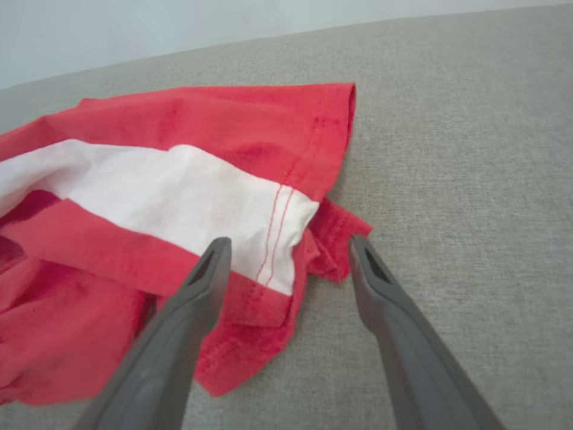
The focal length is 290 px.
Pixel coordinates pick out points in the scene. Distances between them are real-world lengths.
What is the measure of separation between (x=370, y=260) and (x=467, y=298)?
0.189 ft

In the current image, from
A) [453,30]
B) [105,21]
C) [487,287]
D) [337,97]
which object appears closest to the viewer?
[487,287]

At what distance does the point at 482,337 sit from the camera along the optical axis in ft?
0.36

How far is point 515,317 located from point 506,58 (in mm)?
201

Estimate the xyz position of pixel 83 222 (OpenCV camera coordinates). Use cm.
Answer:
(-9.2, 0.3, 13.6)

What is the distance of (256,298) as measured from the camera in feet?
0.38

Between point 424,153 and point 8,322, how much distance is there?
0.735 feet

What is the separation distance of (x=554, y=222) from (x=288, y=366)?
13.9 cm

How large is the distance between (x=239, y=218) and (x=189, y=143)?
4.6cm

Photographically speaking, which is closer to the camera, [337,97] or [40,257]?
[40,257]

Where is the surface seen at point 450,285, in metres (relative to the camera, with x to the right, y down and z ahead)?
(0.072, 0.031, 0.123)

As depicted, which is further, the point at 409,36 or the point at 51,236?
the point at 409,36

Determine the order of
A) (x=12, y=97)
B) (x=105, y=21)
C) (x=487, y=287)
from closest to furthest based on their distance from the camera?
(x=487, y=287)
(x=12, y=97)
(x=105, y=21)

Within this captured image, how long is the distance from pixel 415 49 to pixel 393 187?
0.515ft

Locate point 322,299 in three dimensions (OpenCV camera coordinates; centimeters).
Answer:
(1.7, 3.9, 13.3)

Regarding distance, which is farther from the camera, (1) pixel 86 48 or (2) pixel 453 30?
(1) pixel 86 48

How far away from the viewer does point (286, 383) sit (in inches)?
4.66

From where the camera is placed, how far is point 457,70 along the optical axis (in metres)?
0.21

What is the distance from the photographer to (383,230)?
14.4cm

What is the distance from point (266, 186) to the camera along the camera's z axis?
5.24 inches

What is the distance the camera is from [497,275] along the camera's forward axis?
4.74 inches

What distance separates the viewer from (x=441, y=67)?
218mm

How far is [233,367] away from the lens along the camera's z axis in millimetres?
118
